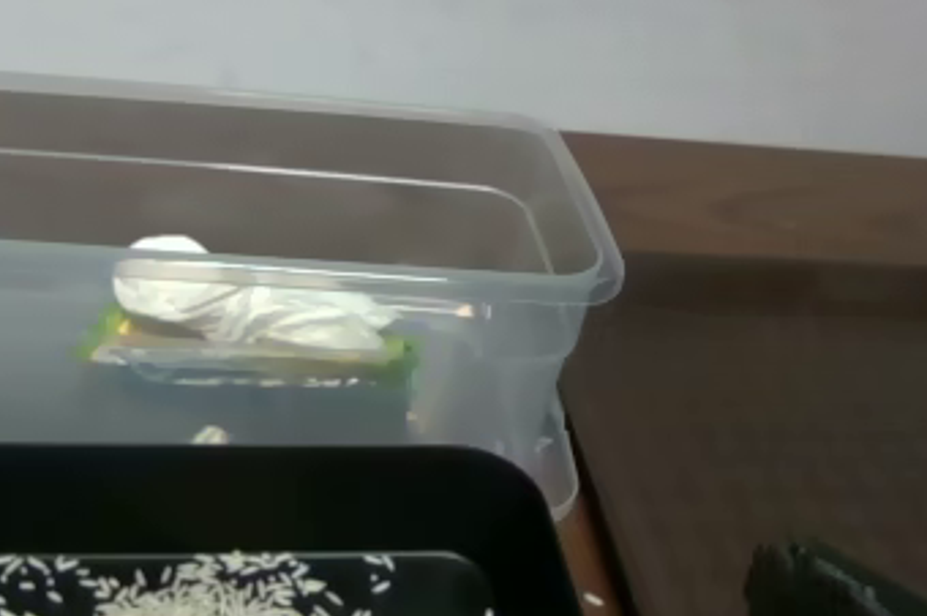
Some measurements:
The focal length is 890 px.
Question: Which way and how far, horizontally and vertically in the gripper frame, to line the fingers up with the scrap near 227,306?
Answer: 0.042 m to the left, 0.054 m down

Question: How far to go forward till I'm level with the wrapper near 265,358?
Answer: approx. 0.165 m

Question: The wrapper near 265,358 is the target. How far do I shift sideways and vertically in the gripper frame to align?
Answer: 0.032 m to the left, 0.074 m down

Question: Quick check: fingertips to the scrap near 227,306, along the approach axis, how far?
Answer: approx. 0.163 m

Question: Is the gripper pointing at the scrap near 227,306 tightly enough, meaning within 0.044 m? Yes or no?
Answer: no

